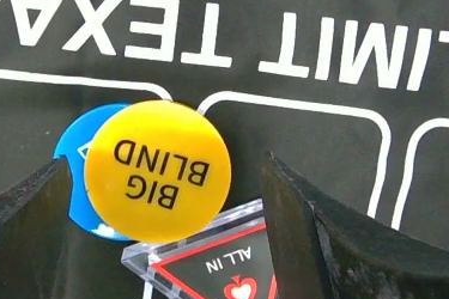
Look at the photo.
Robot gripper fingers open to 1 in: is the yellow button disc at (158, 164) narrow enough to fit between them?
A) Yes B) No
B
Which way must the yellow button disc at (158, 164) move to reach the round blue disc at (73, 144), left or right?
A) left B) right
A
